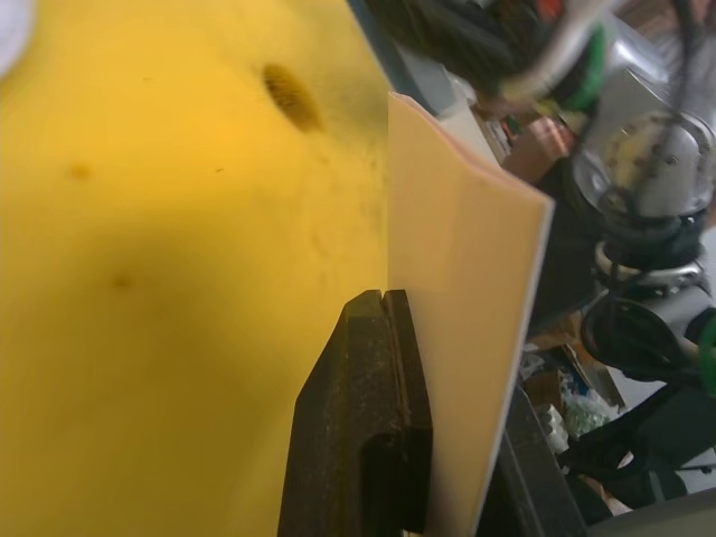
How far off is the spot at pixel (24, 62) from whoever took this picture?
13.1 centimeters.

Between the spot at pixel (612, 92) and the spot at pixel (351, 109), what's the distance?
15.2 centimeters.

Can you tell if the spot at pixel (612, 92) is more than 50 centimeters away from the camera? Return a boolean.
False

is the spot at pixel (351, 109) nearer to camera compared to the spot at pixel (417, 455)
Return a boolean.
False

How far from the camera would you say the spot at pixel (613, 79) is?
23.4 centimeters.

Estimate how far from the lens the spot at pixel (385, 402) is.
6.1 centimeters.

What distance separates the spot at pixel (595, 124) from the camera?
25.0 centimeters.

